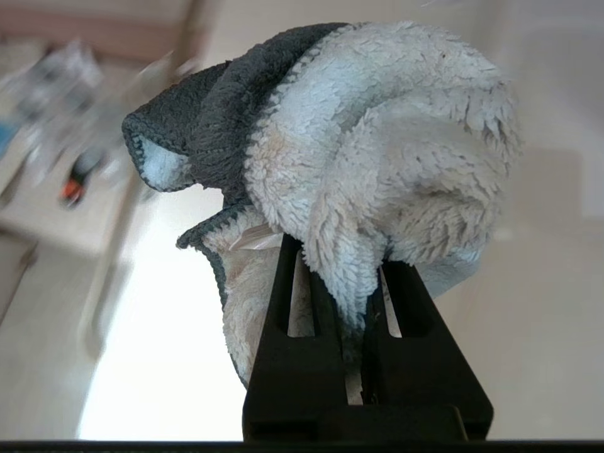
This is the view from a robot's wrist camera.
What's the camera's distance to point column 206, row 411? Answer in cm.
About 30.6 cm
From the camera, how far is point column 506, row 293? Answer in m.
About 0.282 m
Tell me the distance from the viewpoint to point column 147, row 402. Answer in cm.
About 32.0 cm
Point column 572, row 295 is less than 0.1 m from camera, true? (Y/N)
N
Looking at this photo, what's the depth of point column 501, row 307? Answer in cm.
About 28.0 cm
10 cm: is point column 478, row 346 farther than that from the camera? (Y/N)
Y
